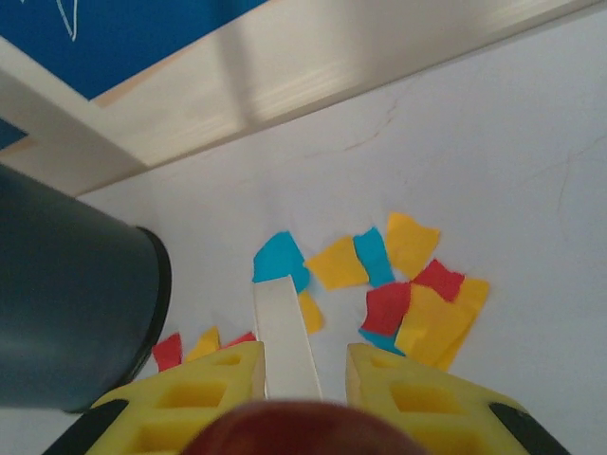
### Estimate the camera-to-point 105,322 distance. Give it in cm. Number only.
36.3

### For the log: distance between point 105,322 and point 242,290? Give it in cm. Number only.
13.6

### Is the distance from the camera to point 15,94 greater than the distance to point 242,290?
Yep

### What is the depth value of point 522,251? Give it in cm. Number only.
27.1

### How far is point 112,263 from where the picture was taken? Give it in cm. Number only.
37.9

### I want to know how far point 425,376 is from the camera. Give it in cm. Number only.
7.4

